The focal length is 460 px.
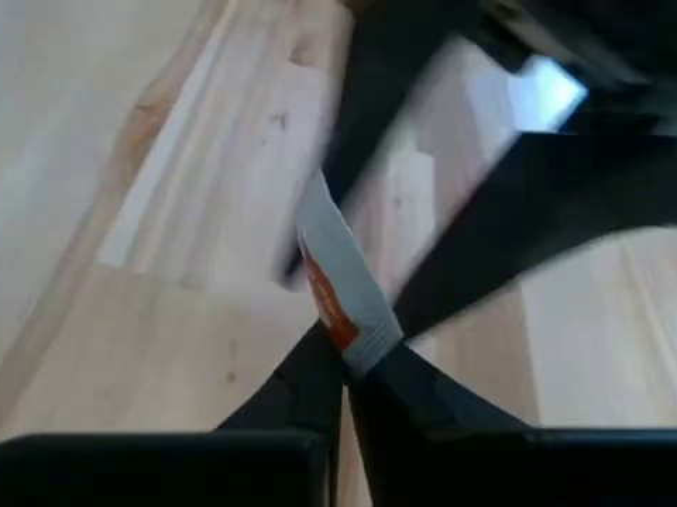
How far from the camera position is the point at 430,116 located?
27.0cm

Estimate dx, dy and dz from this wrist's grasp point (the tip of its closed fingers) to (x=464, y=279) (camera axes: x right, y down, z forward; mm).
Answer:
(28, -13, 2)

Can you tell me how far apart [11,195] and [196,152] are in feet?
0.240

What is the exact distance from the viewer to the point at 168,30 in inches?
9.30

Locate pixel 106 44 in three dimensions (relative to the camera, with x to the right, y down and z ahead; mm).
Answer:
(-114, -103, 215)

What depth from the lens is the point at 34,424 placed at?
0.124m

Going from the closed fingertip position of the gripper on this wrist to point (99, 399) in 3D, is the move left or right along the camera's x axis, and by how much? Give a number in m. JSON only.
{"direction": "left", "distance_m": 0.075}

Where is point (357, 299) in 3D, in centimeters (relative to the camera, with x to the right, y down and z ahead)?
(0.3, 0.8, 8.4)

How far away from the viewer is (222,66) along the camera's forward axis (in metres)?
0.234

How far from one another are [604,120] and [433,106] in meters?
0.177

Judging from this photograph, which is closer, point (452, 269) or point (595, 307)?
point (452, 269)

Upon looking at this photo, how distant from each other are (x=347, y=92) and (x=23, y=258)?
0.125 m

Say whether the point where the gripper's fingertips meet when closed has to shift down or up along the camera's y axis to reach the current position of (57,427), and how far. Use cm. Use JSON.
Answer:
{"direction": "down", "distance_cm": 3.2}

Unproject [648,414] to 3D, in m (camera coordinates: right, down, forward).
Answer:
(0.129, 0.068, 0.200)

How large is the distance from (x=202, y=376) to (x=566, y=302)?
0.170 metres

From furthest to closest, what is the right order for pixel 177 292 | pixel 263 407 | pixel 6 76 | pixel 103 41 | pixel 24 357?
pixel 103 41 → pixel 6 76 → pixel 177 292 → pixel 24 357 → pixel 263 407

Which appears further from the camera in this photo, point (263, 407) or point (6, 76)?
point (6, 76)

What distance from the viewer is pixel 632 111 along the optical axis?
0.105 meters

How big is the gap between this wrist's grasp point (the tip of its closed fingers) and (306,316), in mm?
64

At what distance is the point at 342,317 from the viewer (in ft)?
0.280

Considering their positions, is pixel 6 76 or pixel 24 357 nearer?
pixel 24 357

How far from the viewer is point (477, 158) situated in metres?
0.261

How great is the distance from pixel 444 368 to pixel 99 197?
14.9 cm

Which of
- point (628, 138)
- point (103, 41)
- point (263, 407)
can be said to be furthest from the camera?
point (103, 41)

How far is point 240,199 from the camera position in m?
0.191

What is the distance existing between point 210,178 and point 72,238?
0.198ft

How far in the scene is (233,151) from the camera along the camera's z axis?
0.673 feet
